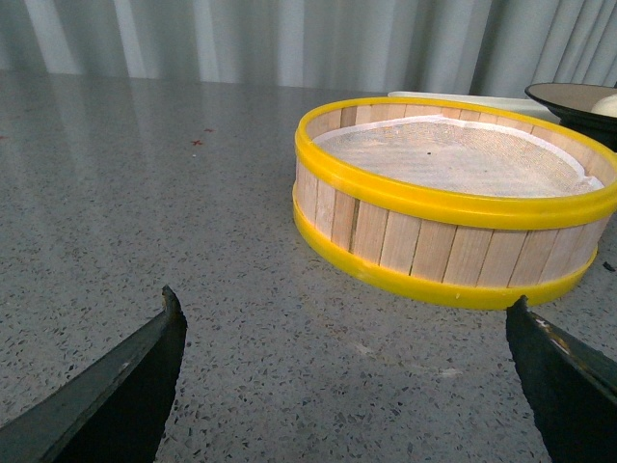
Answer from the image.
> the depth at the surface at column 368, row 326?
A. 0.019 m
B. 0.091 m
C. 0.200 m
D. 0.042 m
C.
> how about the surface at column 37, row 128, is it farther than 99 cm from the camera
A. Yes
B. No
B.
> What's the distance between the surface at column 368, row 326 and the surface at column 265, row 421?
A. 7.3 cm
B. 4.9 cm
A.
